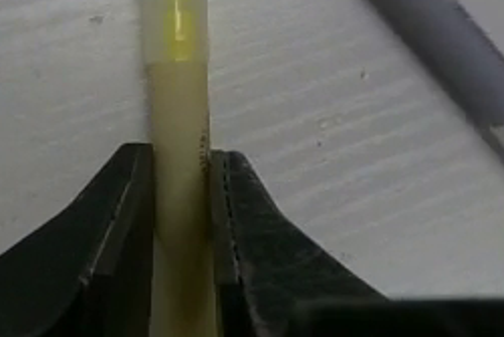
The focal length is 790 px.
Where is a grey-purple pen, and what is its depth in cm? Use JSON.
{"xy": [430, 17], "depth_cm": 15.9}
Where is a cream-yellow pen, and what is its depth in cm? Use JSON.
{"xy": [178, 37], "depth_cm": 15.0}
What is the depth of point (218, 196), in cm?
11.8
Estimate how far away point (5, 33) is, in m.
0.151
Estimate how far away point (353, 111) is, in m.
0.160
